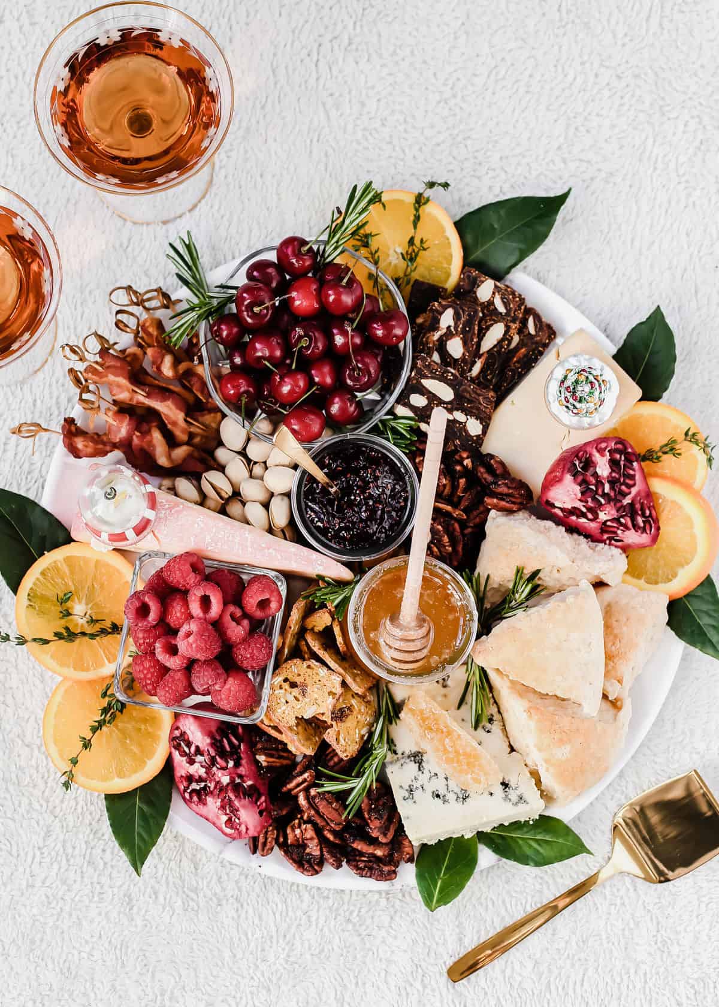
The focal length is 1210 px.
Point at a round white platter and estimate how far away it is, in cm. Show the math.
Pixel: (343, 878)
Endpoints: (172, 798), (671, 632)
Apparent size = √((671 − 172)² + (798 − 632)²) = 526 px
Physical size ≈ 33.0 cm
Distance from the camera = focal length × physical size / apparent size = 1210 × 33.0 / 526 = 75.9 cm
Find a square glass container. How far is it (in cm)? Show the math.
Pixel: (201, 701)
Endpoints: (123, 635), (276, 654)
Apparent size = √((276 − 123)² + (654 − 635)²) = 154 px
Physical size ≈ 9.2 cm
Distance from the camera = focal length × physical size / apparent size = 1210 × 9.2 / 154 = 72.3 cm
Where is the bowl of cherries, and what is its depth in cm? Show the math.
Pixel: (307, 343)
Endpoints: (202, 339), (410, 346)
Apparent size = √((410 − 202)² + (346 − 339)²) = 208 px
Physical size ≈ 12.5 cm
Distance from the camera = focal length × physical size / apparent size = 1210 × 12.5 / 208 = 72.7 cm
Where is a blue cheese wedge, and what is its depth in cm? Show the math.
Pixel: (443, 795)
Endpoints: (393, 726), (522, 821)
Apparent size = √((522 − 393)² + (821 − 726)²) = 160 px
Physical size ≈ 9.7 cm
Distance from the camera = focal length × physical size / apparent size = 1210 × 9.7 / 160 = 73.4 cm
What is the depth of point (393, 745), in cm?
74.7
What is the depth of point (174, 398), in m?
0.744
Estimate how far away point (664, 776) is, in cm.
80.5
